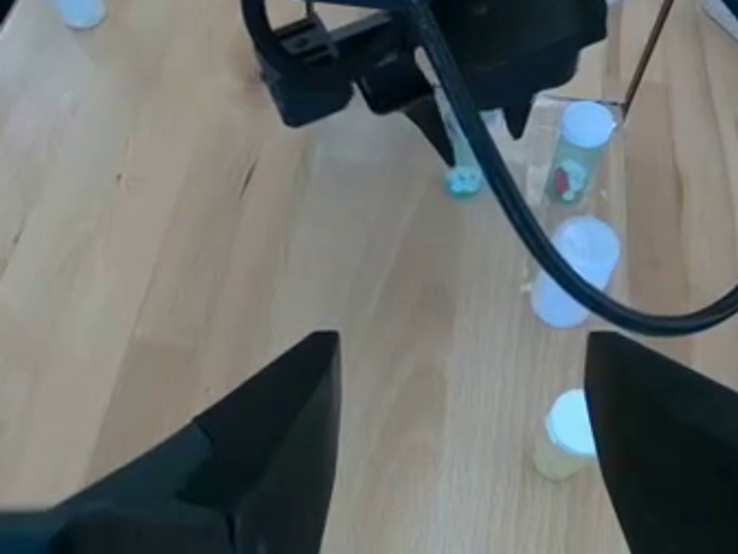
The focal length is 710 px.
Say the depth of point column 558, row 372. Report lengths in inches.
About 14.3 in from the camera.

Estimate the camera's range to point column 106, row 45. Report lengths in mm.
I'd say 554 mm.

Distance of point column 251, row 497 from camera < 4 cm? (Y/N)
N

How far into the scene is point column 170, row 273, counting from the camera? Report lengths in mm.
I'd say 452 mm.

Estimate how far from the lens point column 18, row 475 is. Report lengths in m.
It's 0.395 m away.

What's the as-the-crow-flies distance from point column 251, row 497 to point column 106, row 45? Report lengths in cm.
It's about 56.4 cm.

